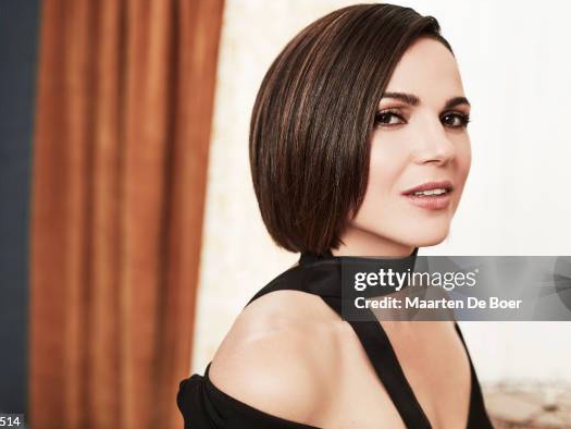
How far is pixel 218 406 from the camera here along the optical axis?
2.30ft

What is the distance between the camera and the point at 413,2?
3.06ft

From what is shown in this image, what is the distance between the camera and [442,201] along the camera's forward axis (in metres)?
0.78

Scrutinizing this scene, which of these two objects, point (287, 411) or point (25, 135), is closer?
point (287, 411)

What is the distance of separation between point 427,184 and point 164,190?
1.16 metres

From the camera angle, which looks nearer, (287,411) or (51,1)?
(287,411)

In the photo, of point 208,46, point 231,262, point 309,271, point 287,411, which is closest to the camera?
point 287,411

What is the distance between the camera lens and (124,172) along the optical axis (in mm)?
1896

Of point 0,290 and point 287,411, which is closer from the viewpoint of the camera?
point 287,411

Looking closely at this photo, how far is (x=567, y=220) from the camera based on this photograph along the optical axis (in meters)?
1.02

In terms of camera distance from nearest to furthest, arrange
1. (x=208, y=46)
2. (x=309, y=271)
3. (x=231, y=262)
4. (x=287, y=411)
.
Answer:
(x=287, y=411), (x=309, y=271), (x=231, y=262), (x=208, y=46)

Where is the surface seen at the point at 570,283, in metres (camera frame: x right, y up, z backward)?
(0.48, -0.12, -1.02)

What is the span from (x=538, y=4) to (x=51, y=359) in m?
1.82

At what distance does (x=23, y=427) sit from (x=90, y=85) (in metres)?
1.16

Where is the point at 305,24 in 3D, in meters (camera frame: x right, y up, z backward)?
(0.04, 0.37, -1.17)

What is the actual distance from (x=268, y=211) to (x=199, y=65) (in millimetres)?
879

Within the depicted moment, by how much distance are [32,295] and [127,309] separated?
47 cm

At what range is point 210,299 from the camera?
4.77 feet

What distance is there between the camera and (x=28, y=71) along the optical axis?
2.23 metres

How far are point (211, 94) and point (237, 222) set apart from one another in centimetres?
39

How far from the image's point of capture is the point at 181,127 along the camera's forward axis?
1769 mm

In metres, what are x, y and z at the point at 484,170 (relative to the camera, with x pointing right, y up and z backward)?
(0.33, 0.07, -1.02)

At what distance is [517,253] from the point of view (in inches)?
40.7
